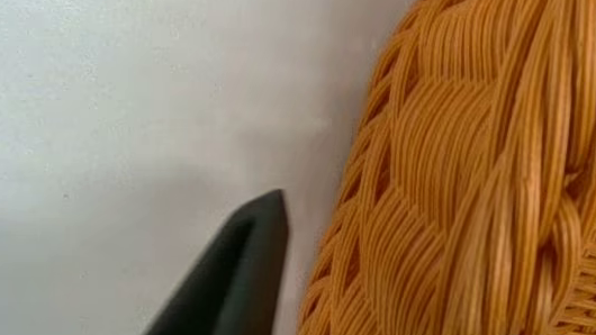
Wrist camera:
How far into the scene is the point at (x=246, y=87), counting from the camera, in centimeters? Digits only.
16.0
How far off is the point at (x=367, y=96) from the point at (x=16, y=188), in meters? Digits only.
0.075
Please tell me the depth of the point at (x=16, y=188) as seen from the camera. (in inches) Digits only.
5.8
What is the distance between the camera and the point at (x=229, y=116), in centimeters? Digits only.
16.0
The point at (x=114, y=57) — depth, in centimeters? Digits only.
14.7
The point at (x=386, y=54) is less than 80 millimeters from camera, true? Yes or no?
No
